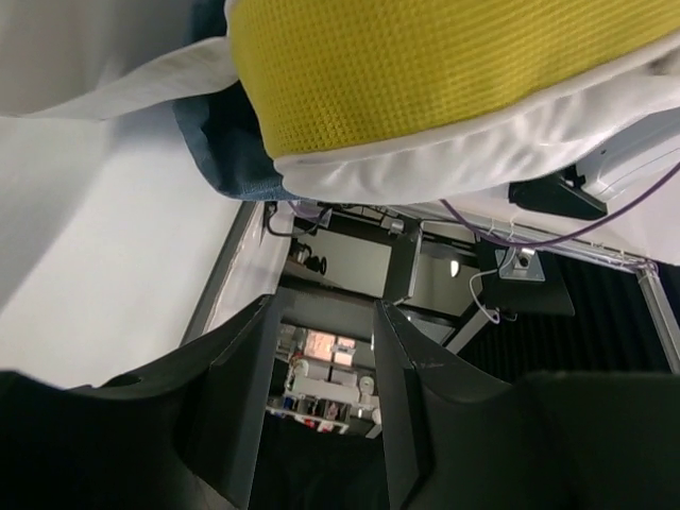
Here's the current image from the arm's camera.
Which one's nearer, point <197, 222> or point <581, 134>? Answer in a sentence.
I'd say point <581, 134>.

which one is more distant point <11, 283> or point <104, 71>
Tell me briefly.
Point <104, 71>, by depth.

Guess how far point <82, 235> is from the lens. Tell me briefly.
Around 0.176 m.

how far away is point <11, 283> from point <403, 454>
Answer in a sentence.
I get 0.141 m.

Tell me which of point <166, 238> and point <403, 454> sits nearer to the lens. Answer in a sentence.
Point <403, 454> is closest.

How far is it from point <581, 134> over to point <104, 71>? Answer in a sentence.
It's about 0.169 m.

